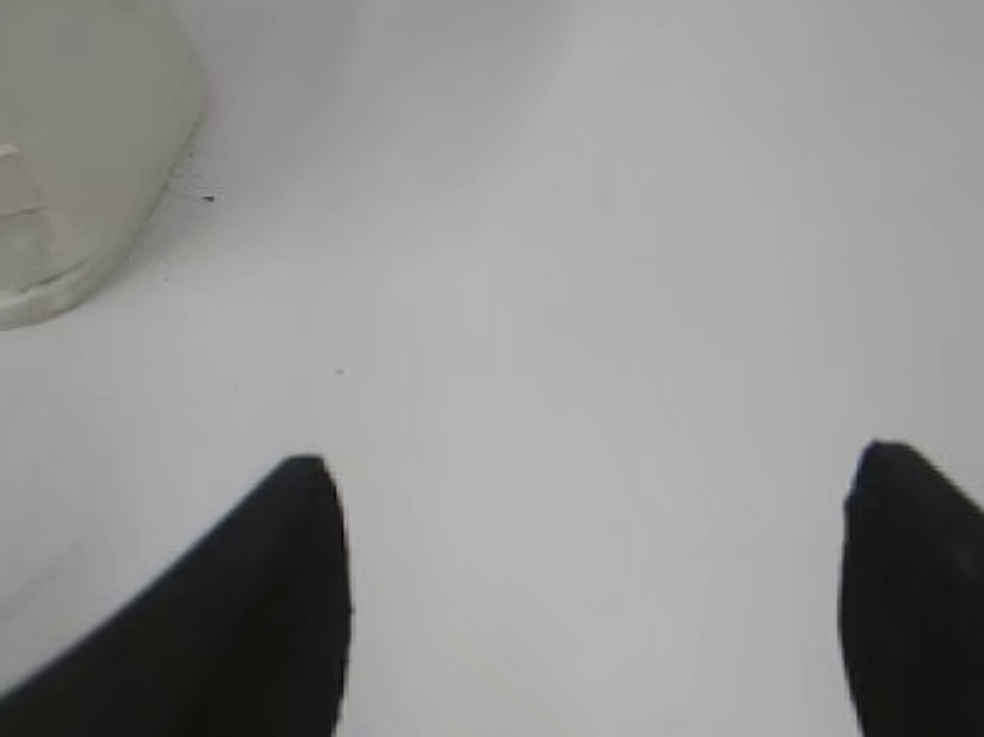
Teleop check — nudging the hand 40cm forward, would it still be short of the bag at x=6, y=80? Answer: no
Tell me the sideways distance I'd have to cover to line up with the bag. Tell me briefly. Answer: Close to 16.0cm to the left.
